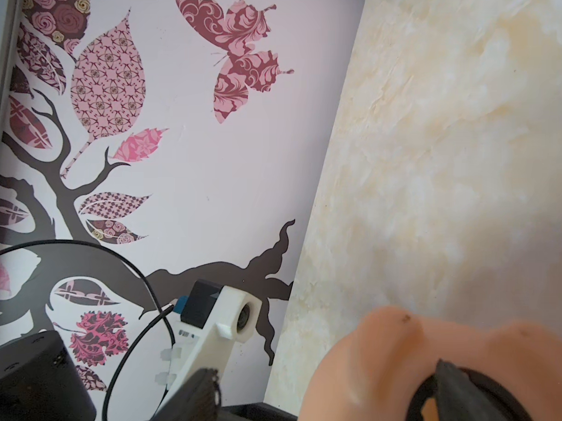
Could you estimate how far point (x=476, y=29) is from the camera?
204 millimetres
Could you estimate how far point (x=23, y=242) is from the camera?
482 millimetres
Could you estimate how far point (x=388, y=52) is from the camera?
336 millimetres
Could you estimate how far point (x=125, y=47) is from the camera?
464 millimetres
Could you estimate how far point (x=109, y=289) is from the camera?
513 millimetres
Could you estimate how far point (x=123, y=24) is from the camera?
459 millimetres
